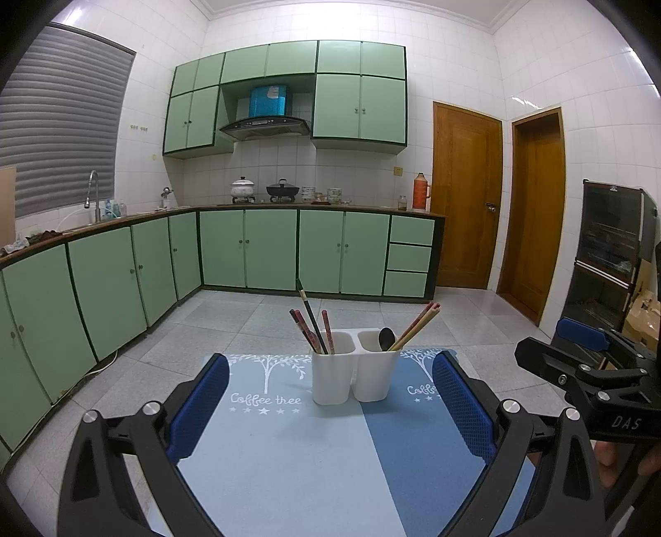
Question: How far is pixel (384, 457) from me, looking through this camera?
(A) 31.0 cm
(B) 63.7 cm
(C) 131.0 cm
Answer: A

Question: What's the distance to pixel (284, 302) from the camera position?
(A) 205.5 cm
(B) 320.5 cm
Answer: A

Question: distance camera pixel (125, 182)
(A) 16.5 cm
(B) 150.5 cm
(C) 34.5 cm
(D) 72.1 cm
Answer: B

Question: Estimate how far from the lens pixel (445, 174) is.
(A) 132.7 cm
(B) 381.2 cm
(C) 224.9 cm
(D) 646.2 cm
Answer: C

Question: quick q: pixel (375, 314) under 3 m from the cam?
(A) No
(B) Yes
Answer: B

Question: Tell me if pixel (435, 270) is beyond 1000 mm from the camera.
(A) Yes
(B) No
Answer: A

